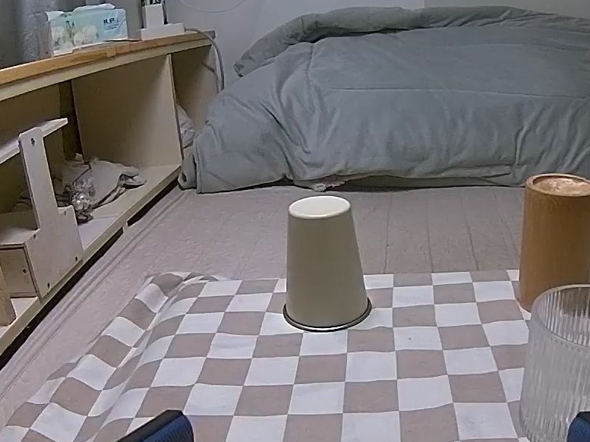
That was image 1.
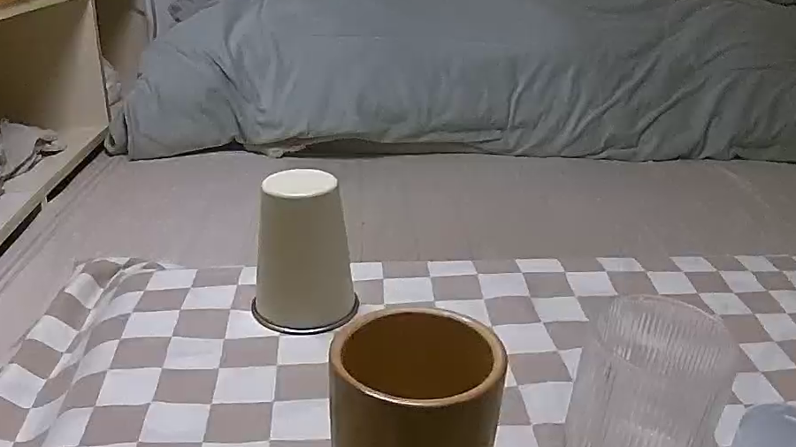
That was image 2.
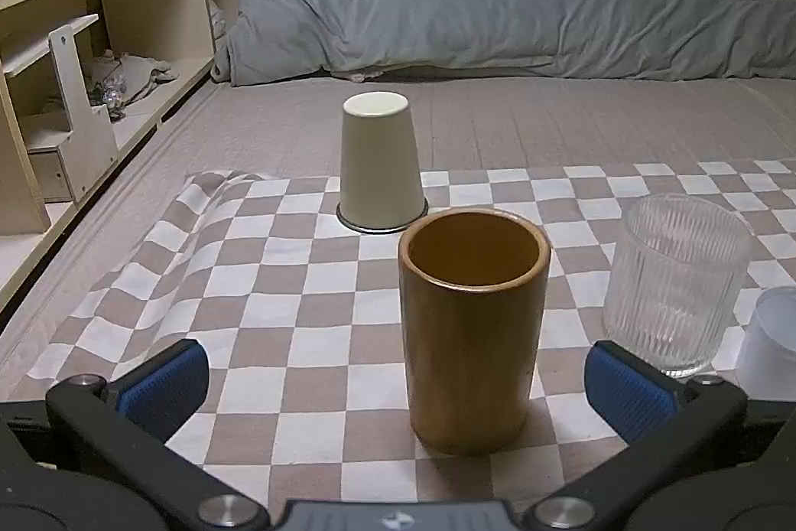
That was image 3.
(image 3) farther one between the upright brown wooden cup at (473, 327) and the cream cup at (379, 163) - the cream cup
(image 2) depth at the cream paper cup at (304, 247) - 47.1 cm
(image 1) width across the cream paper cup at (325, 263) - 6.8 cm
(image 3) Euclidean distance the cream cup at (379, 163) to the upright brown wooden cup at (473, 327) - 25.2 cm
